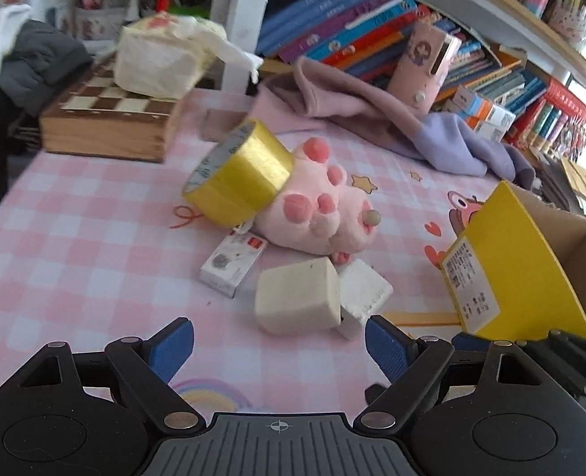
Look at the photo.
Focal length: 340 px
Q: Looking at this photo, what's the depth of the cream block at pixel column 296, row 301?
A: Approximately 8.3 inches
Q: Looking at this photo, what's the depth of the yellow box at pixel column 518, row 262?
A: Approximately 9.2 inches
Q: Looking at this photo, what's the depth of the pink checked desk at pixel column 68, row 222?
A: Approximately 9.6 inches
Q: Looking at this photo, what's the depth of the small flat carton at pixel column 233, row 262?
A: Approximately 9.8 inches
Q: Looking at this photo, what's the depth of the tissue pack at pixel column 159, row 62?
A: Approximately 11.5 inches
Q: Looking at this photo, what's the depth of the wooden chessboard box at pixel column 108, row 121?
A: Approximately 11.2 inches
